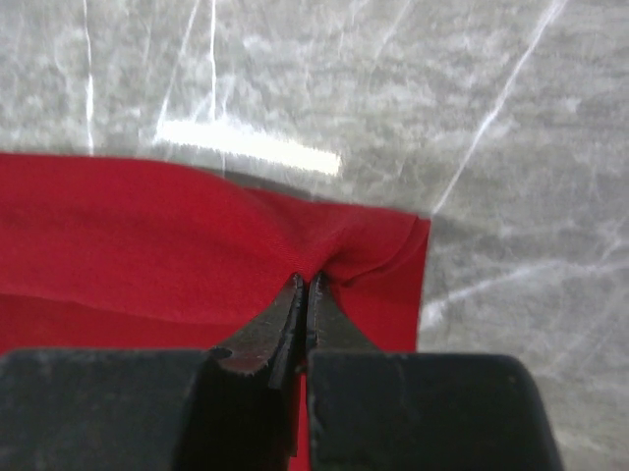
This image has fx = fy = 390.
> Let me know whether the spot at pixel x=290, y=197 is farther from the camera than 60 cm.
no
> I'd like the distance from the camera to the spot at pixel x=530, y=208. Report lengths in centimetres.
22.6
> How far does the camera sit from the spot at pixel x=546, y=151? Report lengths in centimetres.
22.0
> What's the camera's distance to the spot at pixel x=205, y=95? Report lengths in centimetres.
25.9
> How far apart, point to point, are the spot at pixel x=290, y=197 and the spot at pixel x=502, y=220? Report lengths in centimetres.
13.0
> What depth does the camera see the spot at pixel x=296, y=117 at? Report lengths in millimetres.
248
